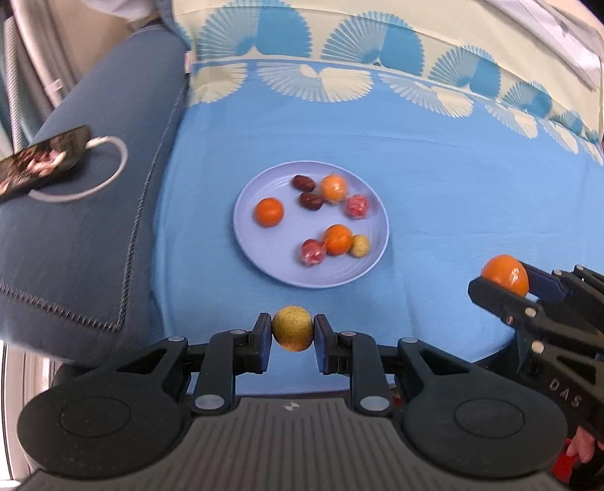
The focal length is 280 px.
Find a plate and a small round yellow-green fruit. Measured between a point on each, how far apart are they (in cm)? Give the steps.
Plate: pixel (273, 249), depth ≈ 34.3 cm
Small round yellow-green fruit: pixel (292, 323), depth ≈ 13.1 cm
Offset across the image ≈ 4.4 cm
Depth offset = 34.3 − 13.1 = 21.2 cm
Total distance = √(offset across the image² + depth offset²) = √(4.4² + 21.2²) = 21.7 cm
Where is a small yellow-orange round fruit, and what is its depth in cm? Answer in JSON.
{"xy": [504, 270], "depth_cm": 14.4}
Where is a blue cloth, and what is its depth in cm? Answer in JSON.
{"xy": [468, 190], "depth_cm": 42.1}
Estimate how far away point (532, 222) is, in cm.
39.6
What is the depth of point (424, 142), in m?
0.47
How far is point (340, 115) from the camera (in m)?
0.50
